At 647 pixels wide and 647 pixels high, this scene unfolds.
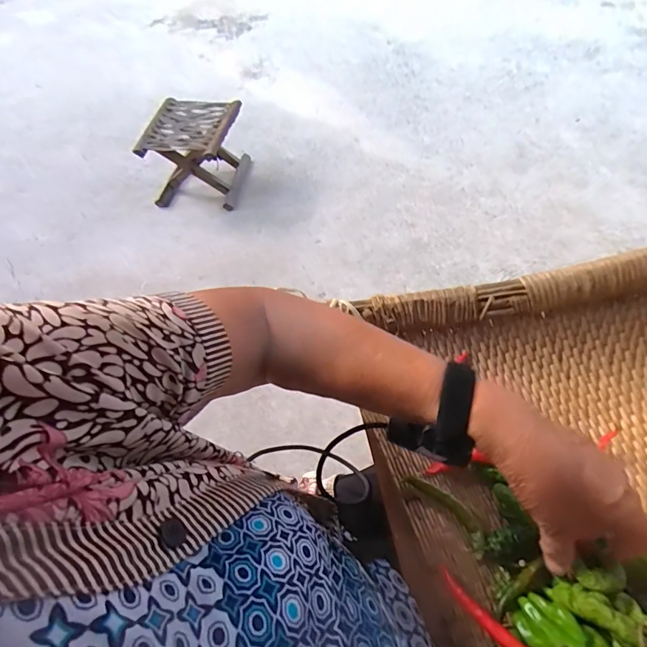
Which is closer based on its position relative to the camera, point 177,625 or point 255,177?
point 177,625

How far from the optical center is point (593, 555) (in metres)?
0.330

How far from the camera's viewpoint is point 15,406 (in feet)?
0.586

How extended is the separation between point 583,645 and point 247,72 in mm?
1972

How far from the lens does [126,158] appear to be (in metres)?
1.325

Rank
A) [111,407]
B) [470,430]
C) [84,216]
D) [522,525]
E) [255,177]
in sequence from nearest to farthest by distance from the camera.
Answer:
1. [111,407]
2. [470,430]
3. [522,525]
4. [84,216]
5. [255,177]

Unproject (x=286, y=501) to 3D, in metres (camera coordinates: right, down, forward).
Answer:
(-0.023, 0.112, 0.268)

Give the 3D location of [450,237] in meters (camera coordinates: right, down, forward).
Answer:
(0.371, -0.252, 1.239)

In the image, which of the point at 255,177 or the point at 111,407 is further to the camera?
the point at 255,177

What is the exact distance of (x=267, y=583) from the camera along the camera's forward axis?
0.703 feet

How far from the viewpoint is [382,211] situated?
4.281 ft

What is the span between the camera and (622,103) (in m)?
1.694

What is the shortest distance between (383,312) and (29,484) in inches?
13.28

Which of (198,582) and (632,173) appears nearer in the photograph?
(198,582)

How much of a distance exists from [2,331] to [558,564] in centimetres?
38.0

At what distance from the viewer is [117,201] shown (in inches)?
48.69

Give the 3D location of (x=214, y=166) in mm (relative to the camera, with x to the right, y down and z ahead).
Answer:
(-302, -436, 1175)

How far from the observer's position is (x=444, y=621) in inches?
12.86

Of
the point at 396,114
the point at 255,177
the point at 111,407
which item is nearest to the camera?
the point at 111,407

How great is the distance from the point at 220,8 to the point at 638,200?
6.155 ft

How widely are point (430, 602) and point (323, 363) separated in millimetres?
209

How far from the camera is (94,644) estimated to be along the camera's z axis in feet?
0.514

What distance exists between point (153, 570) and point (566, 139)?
5.959ft
